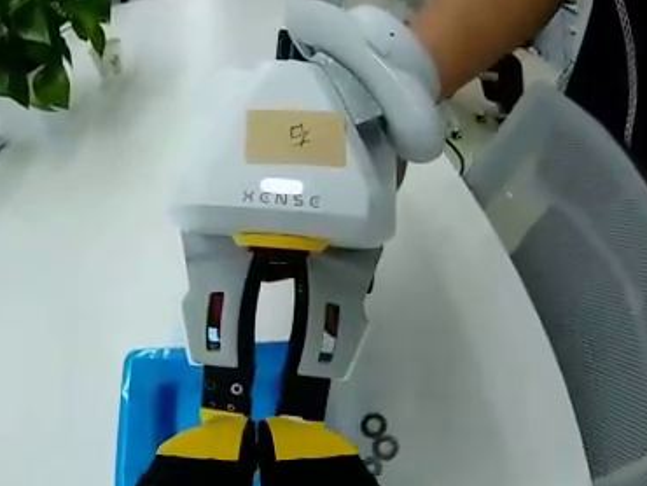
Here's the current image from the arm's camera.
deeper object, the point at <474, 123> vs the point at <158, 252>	point at <474, 123>
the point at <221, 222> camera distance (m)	0.095
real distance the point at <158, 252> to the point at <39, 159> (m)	0.320
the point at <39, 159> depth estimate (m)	0.433
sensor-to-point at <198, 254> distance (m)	0.151
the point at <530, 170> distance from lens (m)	0.378
